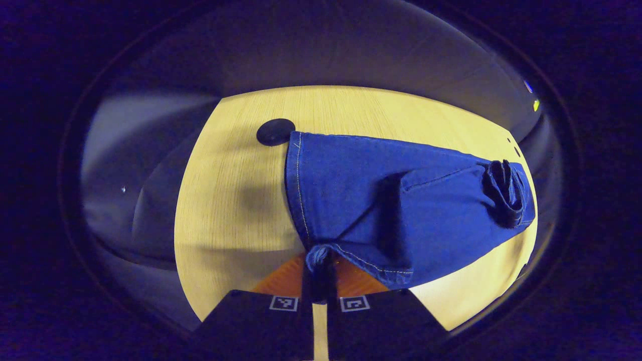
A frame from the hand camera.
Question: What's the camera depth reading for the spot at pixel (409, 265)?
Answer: 134 mm

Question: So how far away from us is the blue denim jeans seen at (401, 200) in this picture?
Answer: 170 mm

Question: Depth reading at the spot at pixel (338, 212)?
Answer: 170 mm

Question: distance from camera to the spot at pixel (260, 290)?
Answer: 74 mm

